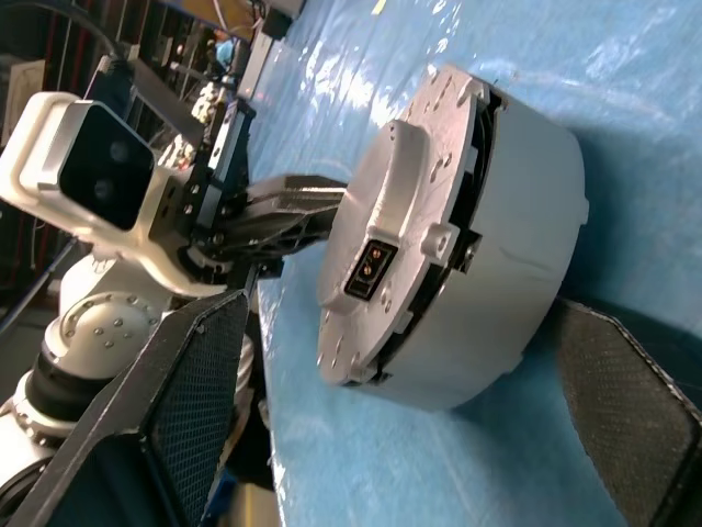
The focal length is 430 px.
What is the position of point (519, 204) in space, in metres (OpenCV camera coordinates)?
(0.033, -0.012, 0.083)

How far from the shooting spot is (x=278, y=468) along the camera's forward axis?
0.26m

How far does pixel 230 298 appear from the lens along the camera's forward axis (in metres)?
0.10

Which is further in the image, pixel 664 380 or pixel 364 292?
pixel 364 292

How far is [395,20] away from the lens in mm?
276

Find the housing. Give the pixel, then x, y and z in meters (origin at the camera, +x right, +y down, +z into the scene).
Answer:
(510,208), at (0.031, -0.011, 0.083)

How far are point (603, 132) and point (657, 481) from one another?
89mm

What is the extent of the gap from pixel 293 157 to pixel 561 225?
1.212 feet

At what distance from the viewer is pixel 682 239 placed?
0.09 m

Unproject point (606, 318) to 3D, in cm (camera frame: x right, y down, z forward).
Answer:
(4.7, 1.0, 7.7)

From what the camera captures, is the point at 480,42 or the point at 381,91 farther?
the point at 381,91

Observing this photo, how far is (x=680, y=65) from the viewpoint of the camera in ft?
0.33

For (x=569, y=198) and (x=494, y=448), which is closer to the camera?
(x=569, y=198)

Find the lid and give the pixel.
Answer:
(378, 237)

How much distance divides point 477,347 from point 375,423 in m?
0.10

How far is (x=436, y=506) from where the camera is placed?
13.2cm

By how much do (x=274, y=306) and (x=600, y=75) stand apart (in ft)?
0.90

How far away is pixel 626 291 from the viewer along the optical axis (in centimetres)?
9.8

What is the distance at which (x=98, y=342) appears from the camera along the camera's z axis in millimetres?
242
